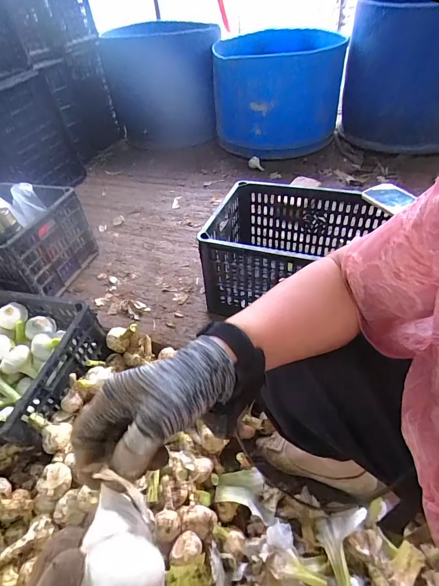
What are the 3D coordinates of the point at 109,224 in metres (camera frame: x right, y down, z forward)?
(-0.402, -0.251, 1.229)

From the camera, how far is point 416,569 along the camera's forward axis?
52.9cm

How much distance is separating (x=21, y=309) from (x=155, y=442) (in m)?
0.702

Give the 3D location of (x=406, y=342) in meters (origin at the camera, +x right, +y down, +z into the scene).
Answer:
(0.220, 0.058, 0.395)

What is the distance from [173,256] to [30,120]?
0.779 metres

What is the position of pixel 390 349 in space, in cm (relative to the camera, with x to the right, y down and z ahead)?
(19.6, 6.5, 38.4)

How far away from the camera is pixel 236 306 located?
85.2 cm

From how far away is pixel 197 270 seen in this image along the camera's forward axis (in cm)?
99.5

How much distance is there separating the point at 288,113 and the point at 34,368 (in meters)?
1.171

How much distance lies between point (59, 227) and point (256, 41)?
0.953 meters

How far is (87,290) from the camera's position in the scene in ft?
3.243

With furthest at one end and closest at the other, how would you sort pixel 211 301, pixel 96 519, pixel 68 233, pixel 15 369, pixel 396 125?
pixel 396 125 → pixel 68 233 → pixel 211 301 → pixel 15 369 → pixel 96 519

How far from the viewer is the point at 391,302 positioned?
317 mm

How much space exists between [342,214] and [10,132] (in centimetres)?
116.6

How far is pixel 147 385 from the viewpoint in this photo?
0.244 m

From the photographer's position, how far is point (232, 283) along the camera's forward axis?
79.3cm

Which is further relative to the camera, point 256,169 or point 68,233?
point 256,169

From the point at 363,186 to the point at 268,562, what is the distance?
1180 mm

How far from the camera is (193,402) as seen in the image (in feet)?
0.803

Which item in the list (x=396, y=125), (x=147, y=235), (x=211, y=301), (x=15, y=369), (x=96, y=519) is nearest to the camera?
(x=96, y=519)

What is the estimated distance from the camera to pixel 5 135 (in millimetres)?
1192

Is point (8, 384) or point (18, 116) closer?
point (8, 384)

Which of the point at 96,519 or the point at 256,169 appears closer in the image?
the point at 96,519
